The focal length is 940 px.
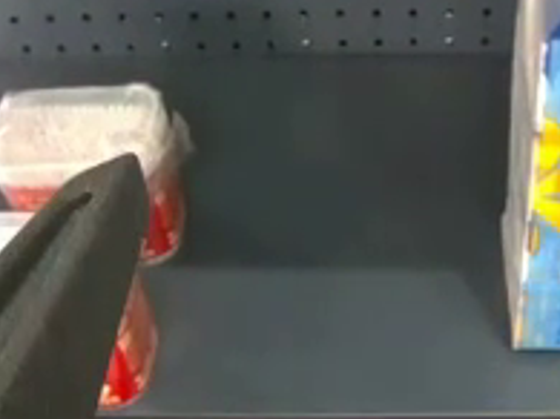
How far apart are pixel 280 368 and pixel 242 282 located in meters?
0.063

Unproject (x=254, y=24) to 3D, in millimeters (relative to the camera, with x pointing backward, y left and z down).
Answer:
(-651, 14, -125)

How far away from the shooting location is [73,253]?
0.111 m

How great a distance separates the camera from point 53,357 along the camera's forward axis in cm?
10.2

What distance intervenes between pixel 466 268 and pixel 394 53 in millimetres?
192

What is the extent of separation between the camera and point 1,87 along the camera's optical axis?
685 millimetres

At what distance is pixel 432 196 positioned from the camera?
562mm

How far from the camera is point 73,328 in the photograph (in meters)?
0.108

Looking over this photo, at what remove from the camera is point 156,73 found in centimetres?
66.6

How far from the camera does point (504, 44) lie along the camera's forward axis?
0.634 metres

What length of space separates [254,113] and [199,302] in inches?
5.99

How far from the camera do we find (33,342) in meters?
0.098

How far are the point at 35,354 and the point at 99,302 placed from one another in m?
0.018

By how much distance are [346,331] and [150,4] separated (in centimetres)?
27.8

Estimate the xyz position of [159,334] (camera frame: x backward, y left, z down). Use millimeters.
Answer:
(-518, 61, 67)

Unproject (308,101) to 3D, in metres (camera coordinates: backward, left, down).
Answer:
(-0.627, -0.022, -0.071)

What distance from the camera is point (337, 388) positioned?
0.480 m

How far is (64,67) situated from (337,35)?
191 millimetres
